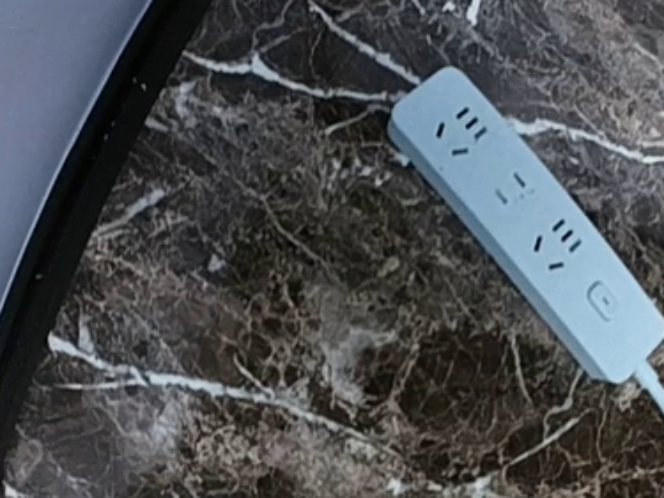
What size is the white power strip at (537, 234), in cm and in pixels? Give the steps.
True span ≈ 17.3 cm
Edges: (416, 90), (644, 362)
Span in the image = √((644 − 416)² + (362 − 90)²) = 355 px
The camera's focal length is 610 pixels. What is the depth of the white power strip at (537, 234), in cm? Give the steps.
Depth = focal length × true span ÷ span in the image = 610 × 17.3 ÷ 355 = 29.7 cm
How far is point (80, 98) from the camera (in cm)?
31.2
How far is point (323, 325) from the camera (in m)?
0.288
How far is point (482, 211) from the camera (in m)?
0.278
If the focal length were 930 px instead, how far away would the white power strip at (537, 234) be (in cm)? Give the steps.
Depth = focal length × true span ÷ span in the image = 930 × 17.3 ÷ 355 = 45.3 cm
